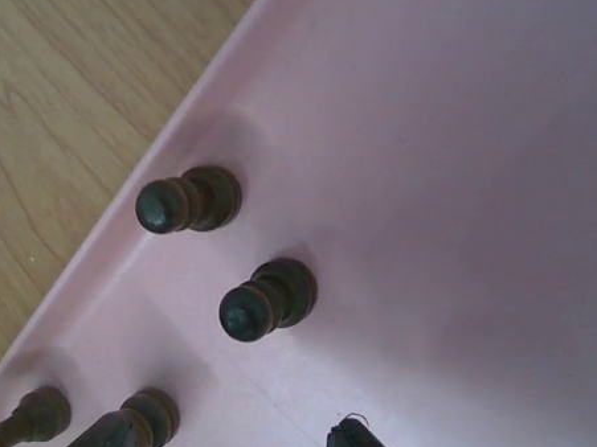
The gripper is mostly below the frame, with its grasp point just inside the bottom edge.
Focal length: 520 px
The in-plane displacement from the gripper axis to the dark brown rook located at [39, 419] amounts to 60 millimetres to the left and 39 millimetres down.
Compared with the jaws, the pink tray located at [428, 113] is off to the right.
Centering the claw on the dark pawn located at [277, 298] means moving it 8 millimetres to the right and 19 millimetres up.
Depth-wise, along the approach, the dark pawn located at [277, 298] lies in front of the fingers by 21 millimetres.
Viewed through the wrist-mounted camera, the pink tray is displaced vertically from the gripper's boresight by 54 millimetres up.
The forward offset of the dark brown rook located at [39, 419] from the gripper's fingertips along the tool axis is 47 millimetres.
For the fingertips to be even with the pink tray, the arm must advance 36 millimetres.
